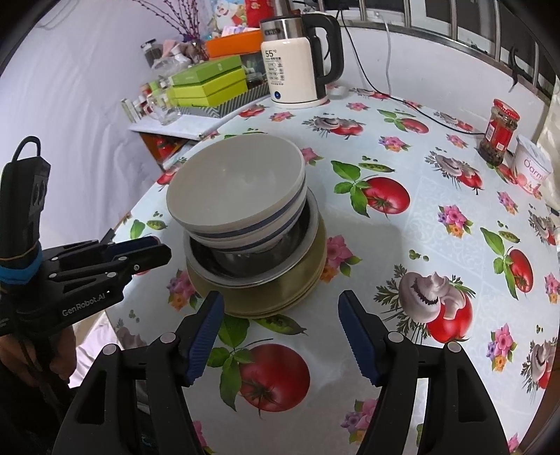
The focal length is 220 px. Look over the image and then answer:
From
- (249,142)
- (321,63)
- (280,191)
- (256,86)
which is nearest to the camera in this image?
(280,191)

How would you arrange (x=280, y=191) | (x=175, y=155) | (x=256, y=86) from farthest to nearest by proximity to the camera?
(x=175, y=155), (x=256, y=86), (x=280, y=191)

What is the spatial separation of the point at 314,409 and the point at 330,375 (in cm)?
3.5

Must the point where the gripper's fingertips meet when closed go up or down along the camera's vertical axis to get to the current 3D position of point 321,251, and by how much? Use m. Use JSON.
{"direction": "up", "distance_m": 0.024}

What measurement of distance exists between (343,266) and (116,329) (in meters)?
0.307

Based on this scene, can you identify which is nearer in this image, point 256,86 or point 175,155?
point 256,86

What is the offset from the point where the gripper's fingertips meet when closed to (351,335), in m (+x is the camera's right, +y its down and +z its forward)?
(0.034, 0.010, -0.038)

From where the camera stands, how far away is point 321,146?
0.332 m

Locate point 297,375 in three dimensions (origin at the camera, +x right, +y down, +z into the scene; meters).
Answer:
(0.016, 0.122, 0.164)

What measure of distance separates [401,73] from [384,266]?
629mm

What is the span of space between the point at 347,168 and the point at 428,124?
0.936 feet

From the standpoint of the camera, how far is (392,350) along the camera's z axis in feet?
0.213

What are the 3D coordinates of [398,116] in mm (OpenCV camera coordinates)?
(267, -273, 372)

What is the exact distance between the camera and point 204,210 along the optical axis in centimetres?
14.5

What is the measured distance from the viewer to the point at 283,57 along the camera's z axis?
33.5cm

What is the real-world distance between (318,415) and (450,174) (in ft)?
1.227

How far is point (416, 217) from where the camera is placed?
0.228 metres

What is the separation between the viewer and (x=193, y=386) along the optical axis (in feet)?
0.550

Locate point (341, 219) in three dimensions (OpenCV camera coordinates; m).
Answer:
(0.073, -0.022, 0.245)

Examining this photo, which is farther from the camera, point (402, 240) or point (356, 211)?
point (356, 211)

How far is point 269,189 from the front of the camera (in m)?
0.145

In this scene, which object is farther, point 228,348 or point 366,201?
point 366,201

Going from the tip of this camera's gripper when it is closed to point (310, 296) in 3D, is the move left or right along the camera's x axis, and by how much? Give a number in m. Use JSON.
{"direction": "right", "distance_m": 0.029}

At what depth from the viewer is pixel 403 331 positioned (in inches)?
6.47

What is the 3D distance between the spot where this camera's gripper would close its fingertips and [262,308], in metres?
0.054

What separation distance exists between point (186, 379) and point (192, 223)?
0.316 feet

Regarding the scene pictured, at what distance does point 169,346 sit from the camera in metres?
0.068
